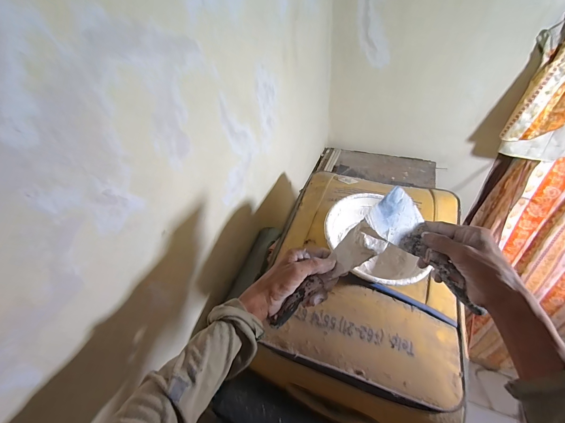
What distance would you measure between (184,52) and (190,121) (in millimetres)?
104

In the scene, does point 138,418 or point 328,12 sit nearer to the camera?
point 138,418

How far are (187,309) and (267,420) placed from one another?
26.0 cm

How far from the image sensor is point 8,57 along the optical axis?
0.24m

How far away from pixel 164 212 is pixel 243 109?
314 mm

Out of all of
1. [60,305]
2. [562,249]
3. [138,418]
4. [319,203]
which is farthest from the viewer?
[562,249]

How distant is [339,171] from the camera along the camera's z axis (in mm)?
1254

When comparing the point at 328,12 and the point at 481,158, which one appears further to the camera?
the point at 481,158

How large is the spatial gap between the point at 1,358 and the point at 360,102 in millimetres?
1332

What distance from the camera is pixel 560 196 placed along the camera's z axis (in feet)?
3.86

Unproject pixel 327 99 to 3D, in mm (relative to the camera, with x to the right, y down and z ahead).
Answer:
(209, -523, 1294)

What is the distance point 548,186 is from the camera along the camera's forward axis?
1.20 m

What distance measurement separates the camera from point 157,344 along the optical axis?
0.52 meters

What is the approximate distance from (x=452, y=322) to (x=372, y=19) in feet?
3.53

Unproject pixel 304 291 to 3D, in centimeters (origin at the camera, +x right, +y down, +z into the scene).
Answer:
(3.1, 11.3, 39.5)

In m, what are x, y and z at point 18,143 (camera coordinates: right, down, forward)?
(-0.251, -0.065, 0.264)

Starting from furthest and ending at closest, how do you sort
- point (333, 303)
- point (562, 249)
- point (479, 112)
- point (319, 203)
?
point (562, 249) → point (479, 112) → point (319, 203) → point (333, 303)

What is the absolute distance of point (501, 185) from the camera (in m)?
1.21

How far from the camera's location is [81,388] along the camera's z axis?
1.288 feet

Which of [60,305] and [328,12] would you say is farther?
[328,12]

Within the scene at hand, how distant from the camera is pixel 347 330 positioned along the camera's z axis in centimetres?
49.9

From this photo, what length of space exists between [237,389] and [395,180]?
98.5 cm

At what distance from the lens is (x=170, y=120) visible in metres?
0.43
